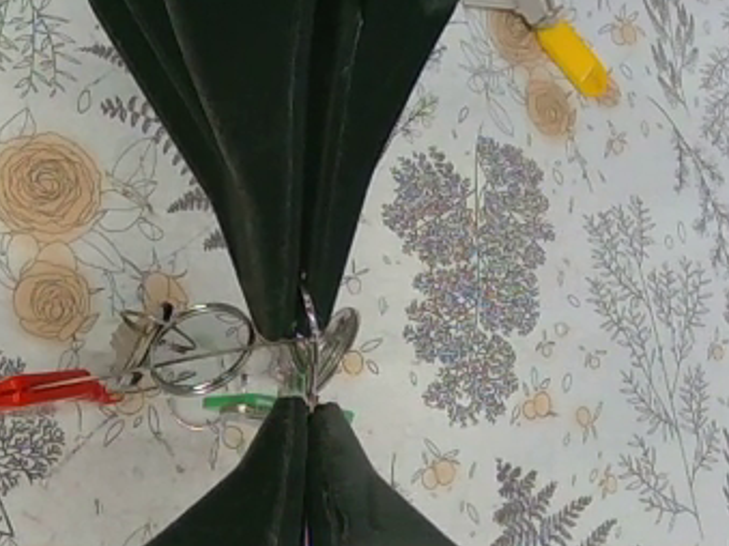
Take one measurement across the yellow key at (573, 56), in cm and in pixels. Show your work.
True span: about 4.3 cm
Endpoints: (548, 26), (603, 93)
Span in pixels = sqrt((603 - 548)^2 + (93 - 26)^2) = 87 px
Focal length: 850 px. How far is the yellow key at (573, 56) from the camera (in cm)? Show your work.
Distance from the camera = focal length * true span / span in pixels = 850 * 4.3 / 87 = 42.0 cm
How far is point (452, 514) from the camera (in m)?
0.347
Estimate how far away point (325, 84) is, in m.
0.121
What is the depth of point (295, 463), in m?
0.111
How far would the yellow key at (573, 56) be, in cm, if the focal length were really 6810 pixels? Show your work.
Distance from the camera = focal length * true span / span in pixels = 6810 * 4.3 / 87 = 336.6 cm
